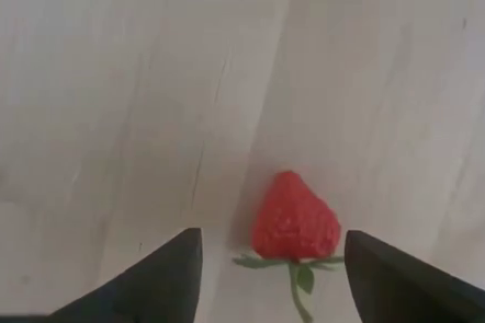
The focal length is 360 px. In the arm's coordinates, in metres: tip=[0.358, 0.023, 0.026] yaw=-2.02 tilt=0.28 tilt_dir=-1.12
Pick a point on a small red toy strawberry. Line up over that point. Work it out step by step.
Small red toy strawberry: at (295, 217)
Where the gripper would land: (252, 233)
Error right in the image ≈ 0.015 m
Error up in the image ≈ 0.007 m
Image right, in the arm's axes = (cos(yaw), sin(yaw)) = (cos(-2.02), sin(-2.02)) = (-0.434, -0.901)
Image up, in the arm's axes = (-sin(yaw), cos(yaw)) = (0.901, -0.434)
Move = error right * image right + error up * image up = 0.015 * (-0.434, -0.901) + 0.007 * (0.901, -0.434) = (0.000, -0.017) m
New position = tip + move = (0.358, 0.023) + (0.000, -0.017) = (0.358, 0.006) m
Distance to move = sqrt(0.000^2 + (-0.017)^2) = 0.017 m
Lined up before moving (within 0.02 m)? 0.017 < 0.02, so yes
